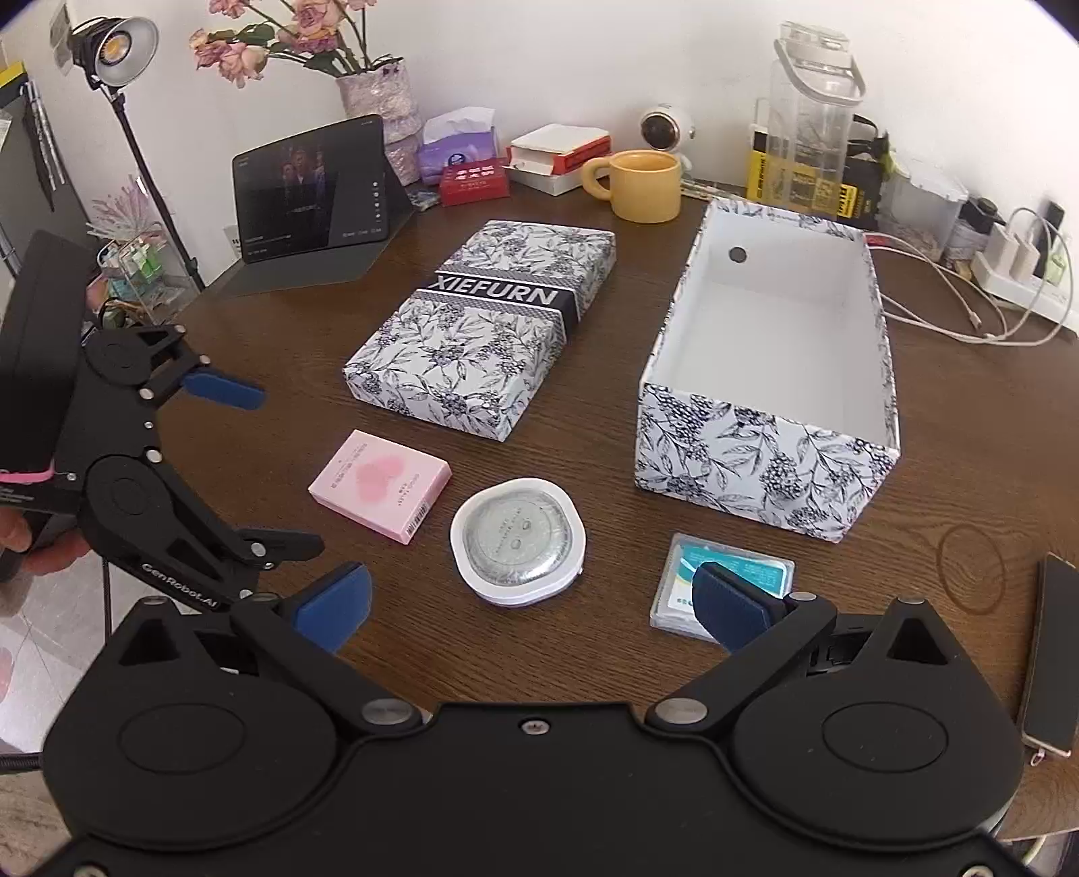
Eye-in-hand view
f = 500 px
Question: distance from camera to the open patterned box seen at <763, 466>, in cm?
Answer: 27.3 cm

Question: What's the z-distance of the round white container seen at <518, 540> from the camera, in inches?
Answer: 11.6 in

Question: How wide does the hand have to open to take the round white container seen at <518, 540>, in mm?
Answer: 82 mm

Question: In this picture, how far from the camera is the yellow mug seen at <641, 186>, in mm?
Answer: 550 mm

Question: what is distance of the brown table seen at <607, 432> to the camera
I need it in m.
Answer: 0.383 m

